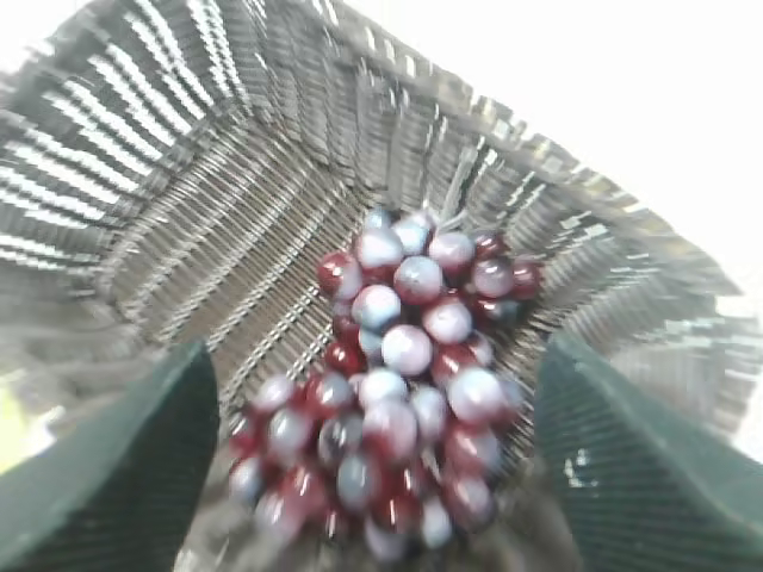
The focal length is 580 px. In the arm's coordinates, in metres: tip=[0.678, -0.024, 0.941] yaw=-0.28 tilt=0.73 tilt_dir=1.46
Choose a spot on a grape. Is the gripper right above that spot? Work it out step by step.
Grape: at (394, 381)
Going straight down, the gripper lands at: (412, 408)
Error right in the picture ≈ -0.007 m
Error up in the picture ≈ 0.010 m
Picture right, in the arm's axes = (cos(yaw), sin(yaw)) = (cos(-0.28), sin(-0.28)) = (0.961, -0.276)
Picture up, in the arm's axes = (-sin(yaw), cos(yaw)) = (0.276, 0.961)
Move = error right * picture right + error up * picture up = -0.007 * (0.961, -0.276) + 0.010 * (0.276, 0.961) = (-0.004, 0.012) m
Goal = tip + move = (0.678, -0.024) + (-0.004, 0.012) = (0.674, -0.012) m
Distance to move = sqrt((-0.004)^2 + 0.012^2) = 0.013 m
Lined up (within 0.02 m)? 0.013 < 0.02, so yes
